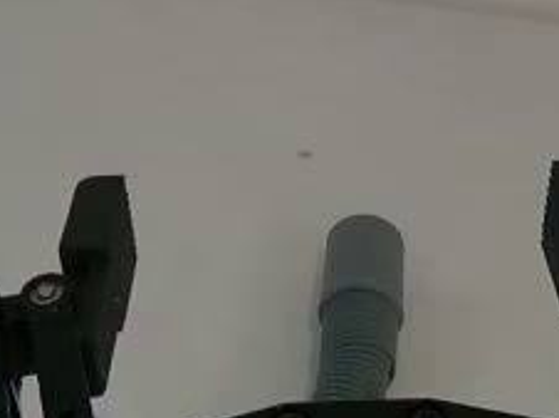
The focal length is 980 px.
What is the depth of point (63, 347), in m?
0.143
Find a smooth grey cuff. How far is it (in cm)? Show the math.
Position in the image: (364, 253)
Edges: (324, 262), (400, 265)
Span in the image = √((400 - 324)² + (265 - 262)²) = 76 px
Real span ≈ 2.6 cm
Depth = focal length × real span / span in the image = 980 × 2.6 / 76 = 33.5 cm
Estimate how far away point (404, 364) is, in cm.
32.8
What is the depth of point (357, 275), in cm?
32.2
